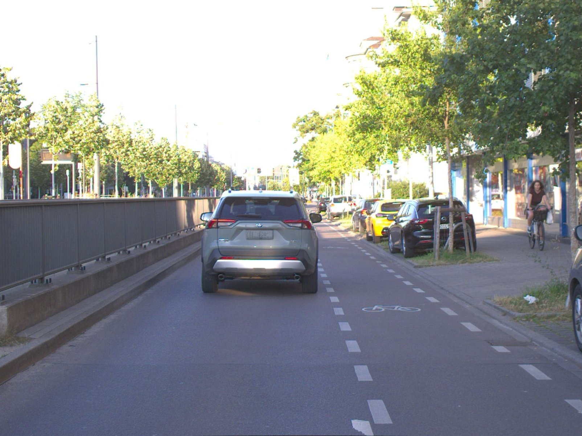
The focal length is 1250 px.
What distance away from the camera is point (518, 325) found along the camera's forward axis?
15.3m

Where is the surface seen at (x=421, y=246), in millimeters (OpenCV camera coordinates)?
(3347, 740, 32028)

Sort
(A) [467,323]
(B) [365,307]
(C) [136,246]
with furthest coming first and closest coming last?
1. (C) [136,246]
2. (B) [365,307]
3. (A) [467,323]

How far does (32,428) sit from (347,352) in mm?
4884

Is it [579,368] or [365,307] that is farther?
[365,307]

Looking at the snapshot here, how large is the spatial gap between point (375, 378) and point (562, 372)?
170 centimetres

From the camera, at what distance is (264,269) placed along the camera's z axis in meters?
18.7

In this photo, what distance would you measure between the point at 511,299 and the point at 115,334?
20.2 ft

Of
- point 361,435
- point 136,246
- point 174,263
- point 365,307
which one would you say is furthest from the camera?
point 174,263

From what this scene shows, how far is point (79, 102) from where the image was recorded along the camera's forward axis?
171ft

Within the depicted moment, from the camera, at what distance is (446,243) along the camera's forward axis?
2891cm

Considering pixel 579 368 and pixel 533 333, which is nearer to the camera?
pixel 579 368

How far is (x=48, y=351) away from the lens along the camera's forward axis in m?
11.8

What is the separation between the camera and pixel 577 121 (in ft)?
55.8

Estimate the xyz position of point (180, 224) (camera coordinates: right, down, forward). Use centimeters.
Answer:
(-269, 16, 3035)

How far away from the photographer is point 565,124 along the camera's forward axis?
15131 millimetres

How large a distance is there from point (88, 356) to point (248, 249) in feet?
21.5

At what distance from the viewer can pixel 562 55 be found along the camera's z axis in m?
15.5

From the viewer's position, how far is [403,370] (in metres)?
11.4

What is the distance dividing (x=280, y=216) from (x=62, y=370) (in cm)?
927

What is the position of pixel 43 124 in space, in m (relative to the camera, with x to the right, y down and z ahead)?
(-8.49, -3.19, 42.75)

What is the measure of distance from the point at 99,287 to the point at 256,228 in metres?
2.82

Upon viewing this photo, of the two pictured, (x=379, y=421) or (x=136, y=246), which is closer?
(x=379, y=421)
